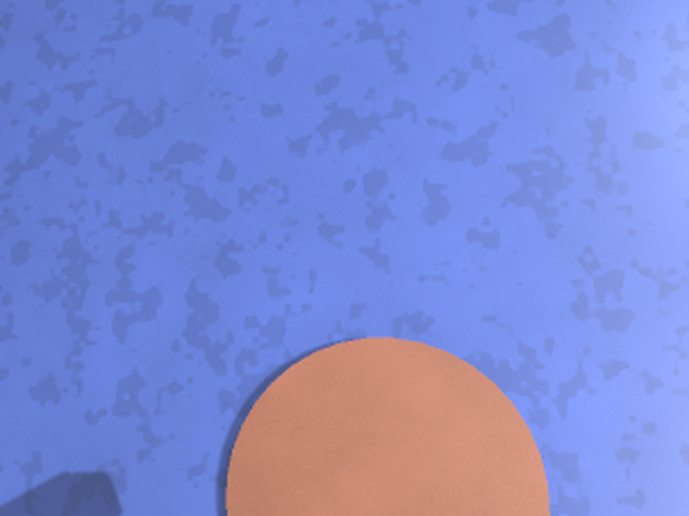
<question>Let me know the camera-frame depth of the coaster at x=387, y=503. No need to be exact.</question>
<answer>24 centimetres</answer>
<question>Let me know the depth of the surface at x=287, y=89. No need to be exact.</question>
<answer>28 centimetres</answer>
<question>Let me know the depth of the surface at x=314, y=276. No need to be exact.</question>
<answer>26 centimetres</answer>
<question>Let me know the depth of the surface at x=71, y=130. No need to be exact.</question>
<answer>28 centimetres</answer>
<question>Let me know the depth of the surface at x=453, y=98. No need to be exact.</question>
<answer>27 centimetres</answer>
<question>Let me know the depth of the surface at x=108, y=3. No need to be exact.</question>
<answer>29 centimetres</answer>
